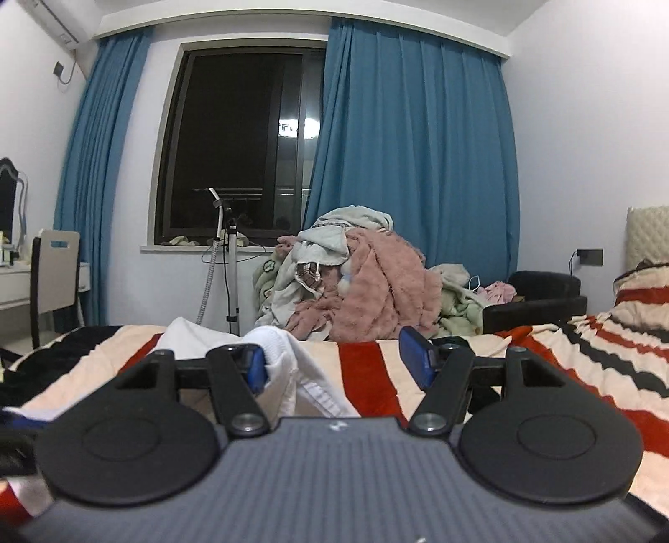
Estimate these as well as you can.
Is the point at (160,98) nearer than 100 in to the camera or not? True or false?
True.
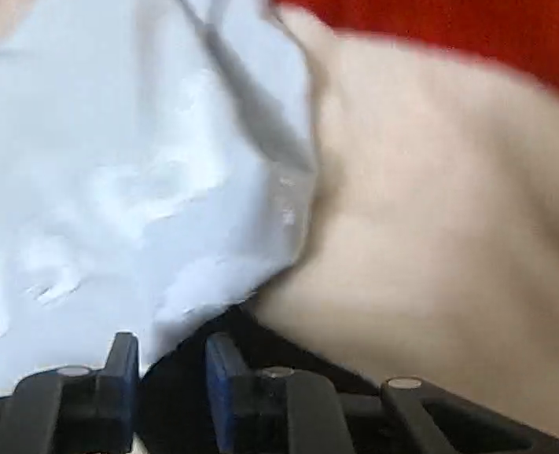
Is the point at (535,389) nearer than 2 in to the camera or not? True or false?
False.
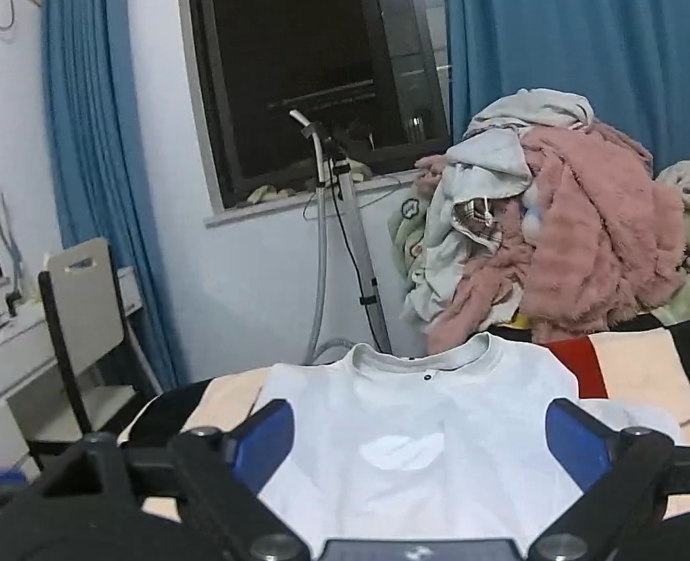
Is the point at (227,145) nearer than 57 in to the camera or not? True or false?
False.
